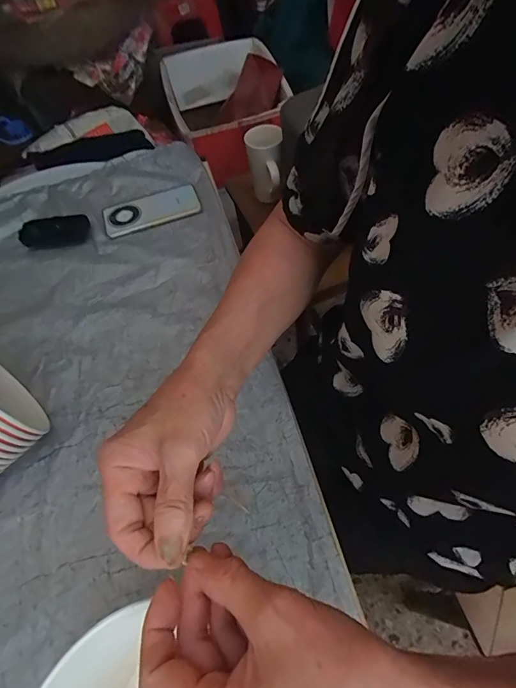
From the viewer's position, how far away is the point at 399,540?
1.326 ft

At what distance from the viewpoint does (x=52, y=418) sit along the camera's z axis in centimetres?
45.9

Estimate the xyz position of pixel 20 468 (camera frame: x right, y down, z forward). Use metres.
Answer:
(-0.267, 0.140, 0.430)

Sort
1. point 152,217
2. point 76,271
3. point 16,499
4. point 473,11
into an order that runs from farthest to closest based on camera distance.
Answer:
1. point 152,217
2. point 76,271
3. point 16,499
4. point 473,11

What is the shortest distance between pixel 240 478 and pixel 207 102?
64.44 inches

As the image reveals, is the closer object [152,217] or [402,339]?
[402,339]

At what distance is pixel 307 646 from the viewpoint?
0.563ft

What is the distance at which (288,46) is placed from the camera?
5.460 feet

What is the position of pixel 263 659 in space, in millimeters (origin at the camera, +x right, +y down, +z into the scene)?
(2, 144, 174)

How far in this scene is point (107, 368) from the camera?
1.614 ft

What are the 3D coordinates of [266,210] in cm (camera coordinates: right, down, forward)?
(2.5, -38.3, 109.8)

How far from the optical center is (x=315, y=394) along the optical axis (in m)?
0.460

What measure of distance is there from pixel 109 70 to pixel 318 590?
5.046 feet

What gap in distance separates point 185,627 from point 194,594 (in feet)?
0.051

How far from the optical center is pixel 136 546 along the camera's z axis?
0.233 meters

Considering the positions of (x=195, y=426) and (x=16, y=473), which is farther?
(x=16, y=473)

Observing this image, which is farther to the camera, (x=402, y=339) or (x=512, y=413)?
(x=402, y=339)

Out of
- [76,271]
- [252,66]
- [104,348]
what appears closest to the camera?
[104,348]

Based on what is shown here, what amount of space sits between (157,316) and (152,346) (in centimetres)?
4.7

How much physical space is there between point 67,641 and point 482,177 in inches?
18.92

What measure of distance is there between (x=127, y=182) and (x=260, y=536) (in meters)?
0.637

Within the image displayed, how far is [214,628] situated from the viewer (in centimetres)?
21.4

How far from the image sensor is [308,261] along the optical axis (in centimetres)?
37.7
